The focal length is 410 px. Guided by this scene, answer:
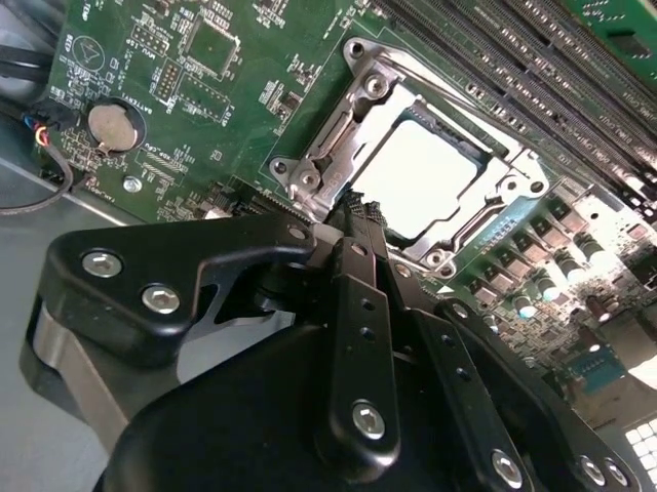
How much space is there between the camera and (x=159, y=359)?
69mm

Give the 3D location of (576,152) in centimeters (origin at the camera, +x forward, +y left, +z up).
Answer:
(16.1, -10.0, 3.7)

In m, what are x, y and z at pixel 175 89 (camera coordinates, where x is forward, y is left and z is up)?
(0.160, 0.060, 0.061)

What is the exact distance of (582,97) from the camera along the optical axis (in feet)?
0.488

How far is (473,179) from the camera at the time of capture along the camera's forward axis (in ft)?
0.541

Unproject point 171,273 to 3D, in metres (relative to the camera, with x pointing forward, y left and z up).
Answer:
(0.077, 0.029, -0.006)

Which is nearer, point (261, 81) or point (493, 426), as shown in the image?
point (493, 426)

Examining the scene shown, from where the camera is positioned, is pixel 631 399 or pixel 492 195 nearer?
pixel 492 195

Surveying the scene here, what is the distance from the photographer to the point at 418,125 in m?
0.153

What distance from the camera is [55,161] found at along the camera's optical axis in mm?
177

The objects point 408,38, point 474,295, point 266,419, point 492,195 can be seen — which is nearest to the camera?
point 266,419

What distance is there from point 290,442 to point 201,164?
142 mm

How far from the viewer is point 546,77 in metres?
0.145

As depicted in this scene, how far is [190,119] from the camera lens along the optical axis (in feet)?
0.546

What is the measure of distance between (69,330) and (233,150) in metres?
0.118

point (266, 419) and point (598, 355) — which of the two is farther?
point (598, 355)

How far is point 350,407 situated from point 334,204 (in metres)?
0.120

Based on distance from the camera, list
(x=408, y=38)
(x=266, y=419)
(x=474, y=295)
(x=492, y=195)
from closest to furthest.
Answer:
1. (x=266, y=419)
2. (x=408, y=38)
3. (x=492, y=195)
4. (x=474, y=295)

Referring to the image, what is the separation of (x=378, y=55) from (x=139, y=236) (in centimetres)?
10.8

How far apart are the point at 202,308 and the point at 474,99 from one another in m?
0.126

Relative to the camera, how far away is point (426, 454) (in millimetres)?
69

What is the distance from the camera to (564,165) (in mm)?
166

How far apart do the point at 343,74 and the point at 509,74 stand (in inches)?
2.38
